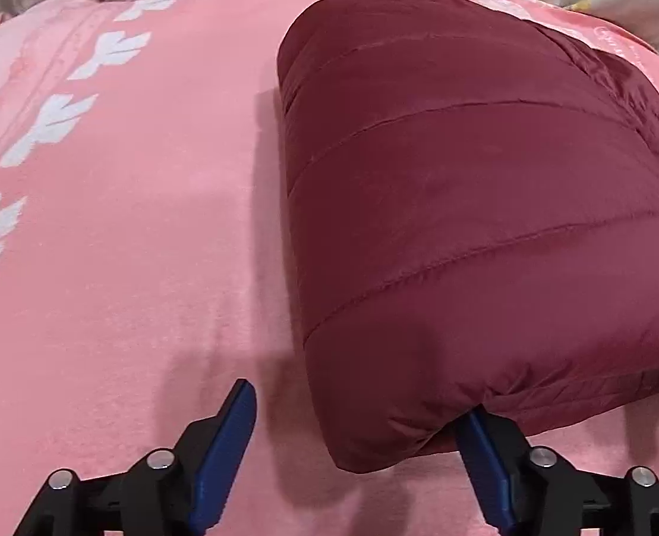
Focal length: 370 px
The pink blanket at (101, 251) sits 19.4 centimeters from the camera.
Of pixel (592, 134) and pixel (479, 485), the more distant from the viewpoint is pixel (592, 134).
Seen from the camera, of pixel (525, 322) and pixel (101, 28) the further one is pixel (101, 28).
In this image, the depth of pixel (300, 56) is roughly 18.8 centimeters.
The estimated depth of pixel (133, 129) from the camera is 26.1 centimeters.
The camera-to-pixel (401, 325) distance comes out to 9.1 centimeters.
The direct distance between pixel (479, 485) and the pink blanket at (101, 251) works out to 22.3 centimeters.
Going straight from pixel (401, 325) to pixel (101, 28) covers 58.6 centimeters.
